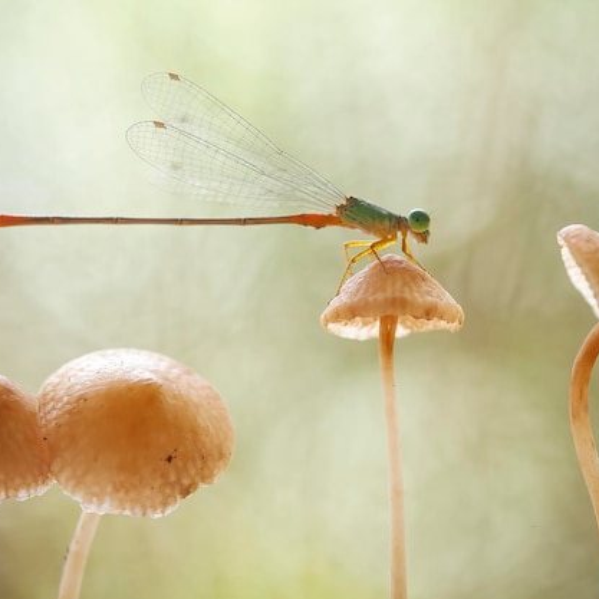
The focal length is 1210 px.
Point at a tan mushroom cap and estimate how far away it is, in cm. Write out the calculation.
Location: (134, 431)
Endpoints: (40, 411), (230, 453)
Size in pixels = sqrt((230 - 40)^2 + (453 - 411)^2) = 195 px
Real size: about 1.5 cm
Depth = focal length * real size / size in pixels = 1210 * 1.5 / 195 = 9.3 cm
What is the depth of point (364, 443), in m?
0.120
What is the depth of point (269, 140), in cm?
11.8
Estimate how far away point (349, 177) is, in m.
0.120
